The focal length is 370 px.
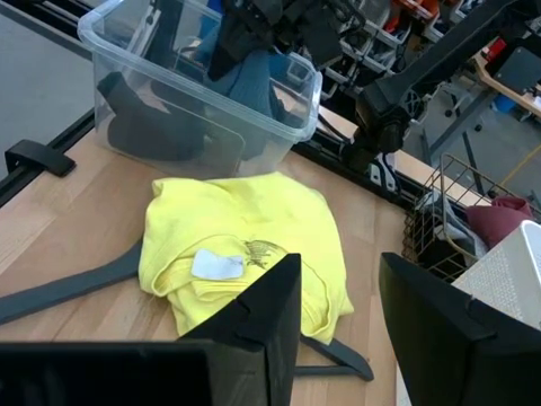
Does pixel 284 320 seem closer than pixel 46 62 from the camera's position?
Yes

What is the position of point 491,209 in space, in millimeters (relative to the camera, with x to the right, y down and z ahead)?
(339, 10, 524)

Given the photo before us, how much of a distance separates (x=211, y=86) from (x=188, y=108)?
4.6 centimetres

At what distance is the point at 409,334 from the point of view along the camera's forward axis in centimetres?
7.7

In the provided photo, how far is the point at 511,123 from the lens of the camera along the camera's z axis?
396.4 centimetres

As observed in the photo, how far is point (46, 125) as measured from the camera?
4.991 feet

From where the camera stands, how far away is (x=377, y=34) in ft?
6.416

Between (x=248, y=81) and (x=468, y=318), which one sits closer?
(x=468, y=318)

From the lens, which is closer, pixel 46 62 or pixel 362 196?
pixel 362 196

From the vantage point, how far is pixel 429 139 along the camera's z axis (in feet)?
9.219

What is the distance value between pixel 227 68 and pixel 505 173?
3426 mm

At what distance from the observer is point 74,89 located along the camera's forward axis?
171.0cm

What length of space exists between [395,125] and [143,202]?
380 millimetres

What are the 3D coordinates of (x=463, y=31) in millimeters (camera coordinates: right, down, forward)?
(269, -240, 481)

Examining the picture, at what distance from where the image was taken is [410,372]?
7.8 cm

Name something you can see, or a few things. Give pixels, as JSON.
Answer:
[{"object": "clear bin", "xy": [121, 69]}]

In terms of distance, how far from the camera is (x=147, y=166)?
0.482 meters

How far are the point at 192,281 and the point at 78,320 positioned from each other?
102 millimetres
